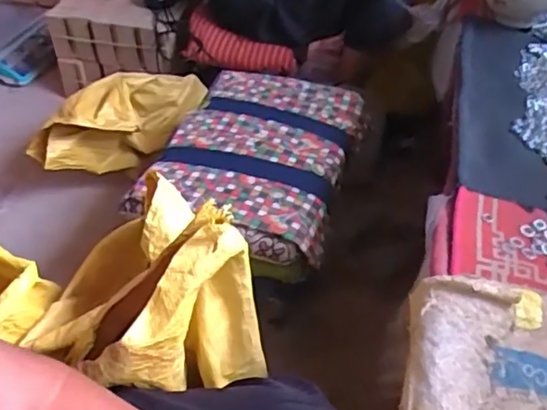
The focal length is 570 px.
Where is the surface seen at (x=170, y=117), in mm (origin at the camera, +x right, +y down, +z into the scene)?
(-257, -218, 1406)

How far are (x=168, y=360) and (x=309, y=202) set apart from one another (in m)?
0.46

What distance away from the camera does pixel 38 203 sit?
1370 millimetres

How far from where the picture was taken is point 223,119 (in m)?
1.05

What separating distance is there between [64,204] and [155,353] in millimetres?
997

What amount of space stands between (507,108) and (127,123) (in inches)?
31.00

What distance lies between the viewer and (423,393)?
0.47 m

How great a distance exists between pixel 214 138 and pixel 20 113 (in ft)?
2.51

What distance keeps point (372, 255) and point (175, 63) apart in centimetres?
73.1

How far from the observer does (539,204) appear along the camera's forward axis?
0.64 m

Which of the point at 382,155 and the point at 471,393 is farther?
the point at 382,155

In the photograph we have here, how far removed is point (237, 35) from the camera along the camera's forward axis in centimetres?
140.8

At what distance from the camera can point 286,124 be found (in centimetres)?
104.3

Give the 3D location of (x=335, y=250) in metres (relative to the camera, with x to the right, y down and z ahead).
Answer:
(0.126, 0.094, 1.152)

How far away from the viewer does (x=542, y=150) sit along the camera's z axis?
733 mm

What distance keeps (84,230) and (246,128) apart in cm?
57.0

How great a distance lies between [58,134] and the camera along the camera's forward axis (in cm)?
120.9

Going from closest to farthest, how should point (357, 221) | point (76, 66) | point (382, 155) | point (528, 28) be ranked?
point (528, 28), point (357, 221), point (382, 155), point (76, 66)

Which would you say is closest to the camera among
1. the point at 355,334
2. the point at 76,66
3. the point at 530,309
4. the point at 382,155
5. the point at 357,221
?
the point at 530,309

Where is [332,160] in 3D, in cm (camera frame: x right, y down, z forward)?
(10.2, -7.6, 98.6)

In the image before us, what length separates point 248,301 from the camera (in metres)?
0.56

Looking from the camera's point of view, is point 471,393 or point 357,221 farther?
point 357,221

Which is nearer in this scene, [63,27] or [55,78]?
[63,27]
